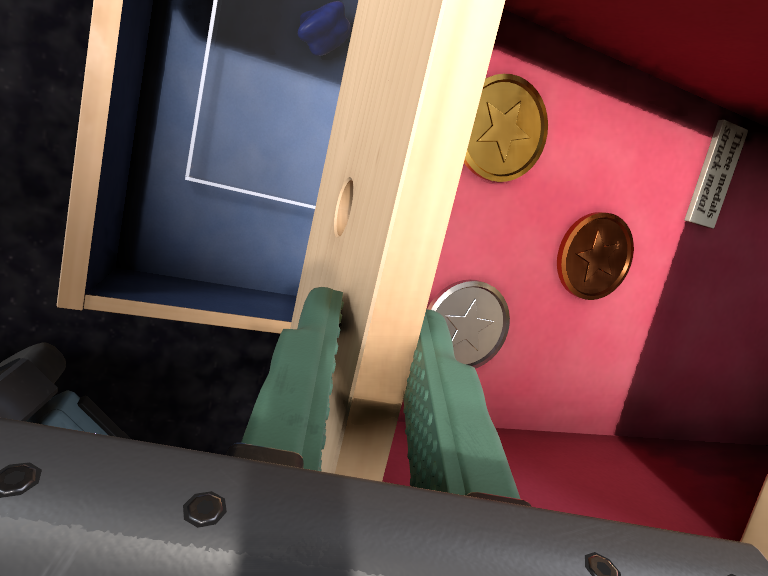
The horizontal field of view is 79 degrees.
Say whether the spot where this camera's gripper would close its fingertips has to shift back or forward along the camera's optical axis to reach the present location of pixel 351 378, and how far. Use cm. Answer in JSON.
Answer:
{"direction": "back", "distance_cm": 2.1}

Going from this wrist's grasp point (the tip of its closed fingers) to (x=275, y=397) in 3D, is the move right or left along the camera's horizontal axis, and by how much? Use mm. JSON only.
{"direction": "left", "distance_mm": 18}

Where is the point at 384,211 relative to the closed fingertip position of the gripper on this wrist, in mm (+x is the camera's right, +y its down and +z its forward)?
(4, -33, -24)

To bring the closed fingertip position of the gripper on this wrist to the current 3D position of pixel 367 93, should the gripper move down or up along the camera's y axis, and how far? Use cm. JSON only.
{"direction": "up", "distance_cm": 8.1}

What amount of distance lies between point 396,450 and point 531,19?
0.703 ft

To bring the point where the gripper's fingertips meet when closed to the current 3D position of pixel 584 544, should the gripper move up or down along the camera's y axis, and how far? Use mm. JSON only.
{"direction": "down", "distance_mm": 22}

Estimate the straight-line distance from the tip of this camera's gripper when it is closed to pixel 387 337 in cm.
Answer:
2.4

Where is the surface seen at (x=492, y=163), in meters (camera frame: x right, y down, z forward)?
(0.054, -0.062, 0.230)

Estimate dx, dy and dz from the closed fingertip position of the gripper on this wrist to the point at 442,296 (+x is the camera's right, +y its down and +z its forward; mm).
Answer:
(34, -8, 85)

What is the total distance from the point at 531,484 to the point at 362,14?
0.222 meters

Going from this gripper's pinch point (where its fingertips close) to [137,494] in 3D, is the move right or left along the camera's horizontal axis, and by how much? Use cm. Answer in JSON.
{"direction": "left", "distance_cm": 2.5}

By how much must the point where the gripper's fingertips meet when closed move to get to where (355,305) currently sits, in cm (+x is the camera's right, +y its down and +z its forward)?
(-0.5, -0.7, -1.4)

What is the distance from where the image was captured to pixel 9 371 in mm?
675

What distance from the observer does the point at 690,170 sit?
27.6cm

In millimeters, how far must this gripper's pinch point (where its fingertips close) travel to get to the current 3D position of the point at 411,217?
44

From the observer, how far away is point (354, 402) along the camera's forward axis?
5.13 inches

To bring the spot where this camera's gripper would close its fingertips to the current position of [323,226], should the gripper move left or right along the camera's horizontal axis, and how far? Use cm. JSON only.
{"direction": "left", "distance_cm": 2.2}

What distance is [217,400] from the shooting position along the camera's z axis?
104.9cm

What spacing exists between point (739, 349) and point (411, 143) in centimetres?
32.9

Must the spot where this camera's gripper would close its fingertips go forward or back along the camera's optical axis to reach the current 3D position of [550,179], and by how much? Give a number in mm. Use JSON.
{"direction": "forward", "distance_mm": 95}
